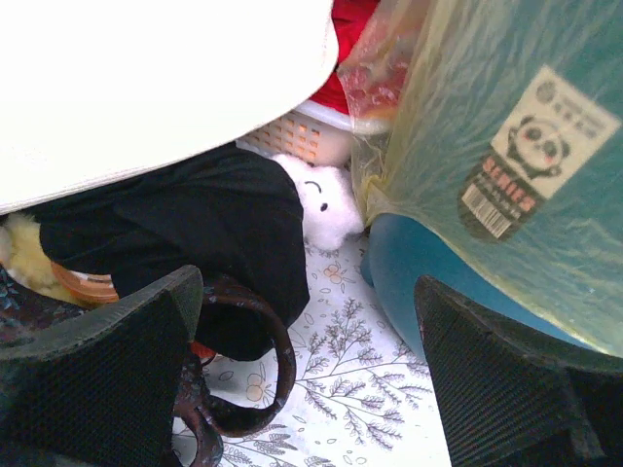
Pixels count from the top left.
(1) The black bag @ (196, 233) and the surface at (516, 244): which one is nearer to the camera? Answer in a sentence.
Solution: Of the black bag @ (196, 233) and the surface at (516, 244), nearest the camera position is the surface at (516, 244).
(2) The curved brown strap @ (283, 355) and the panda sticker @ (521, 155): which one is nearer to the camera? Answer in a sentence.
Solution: Of the curved brown strap @ (283, 355) and the panda sticker @ (521, 155), nearest the camera position is the panda sticker.
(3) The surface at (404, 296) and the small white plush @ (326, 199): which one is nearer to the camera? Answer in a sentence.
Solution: Of the surface at (404, 296) and the small white plush @ (326, 199), nearest the camera position is the surface at (404, 296).
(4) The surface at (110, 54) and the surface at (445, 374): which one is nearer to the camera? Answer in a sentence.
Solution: Of the surface at (110, 54) and the surface at (445, 374), nearest the camera position is the surface at (445, 374).
